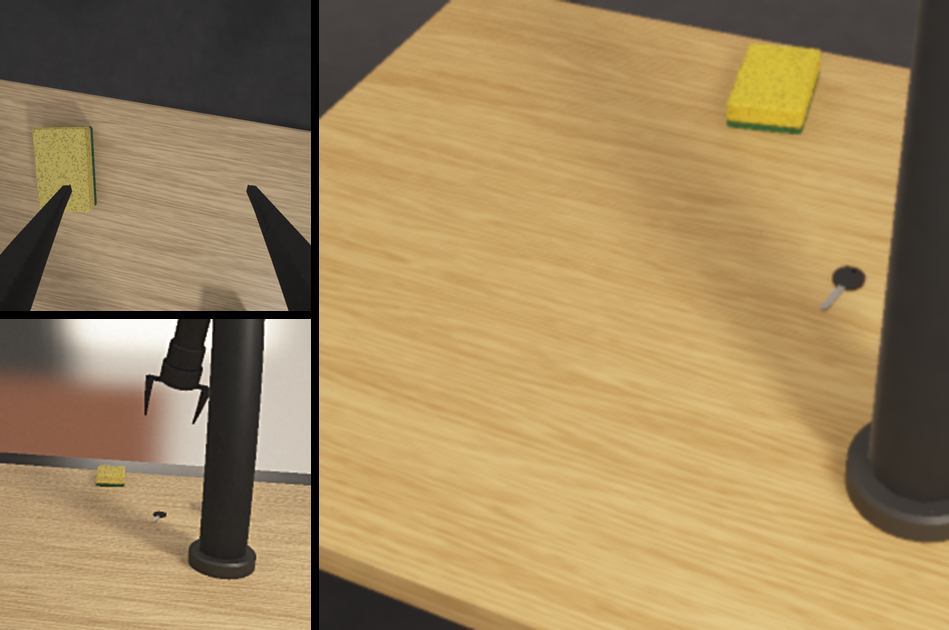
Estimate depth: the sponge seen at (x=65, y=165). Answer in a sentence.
From the viewpoint of this photo, the sponge seen at (x=65, y=165) is 29.3 cm away.
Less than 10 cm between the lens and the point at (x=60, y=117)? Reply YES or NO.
NO
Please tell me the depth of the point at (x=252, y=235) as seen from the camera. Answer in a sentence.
The z-distance from the camera to the point at (x=252, y=235) is 29.9 cm.
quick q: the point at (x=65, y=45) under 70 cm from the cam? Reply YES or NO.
NO
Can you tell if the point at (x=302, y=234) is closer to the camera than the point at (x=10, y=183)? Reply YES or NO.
YES
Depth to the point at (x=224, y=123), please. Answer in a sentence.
Along the camera's viewing axis, the point at (x=224, y=123) is 28.4 cm out.
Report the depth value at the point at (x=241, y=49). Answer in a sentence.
Along the camera's viewing axis, the point at (x=241, y=49) is 113.5 cm out.
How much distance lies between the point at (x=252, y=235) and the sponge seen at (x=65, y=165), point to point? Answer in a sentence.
The direct distance between the point at (x=252, y=235) and the sponge seen at (x=65, y=165) works out to 22.3 cm.
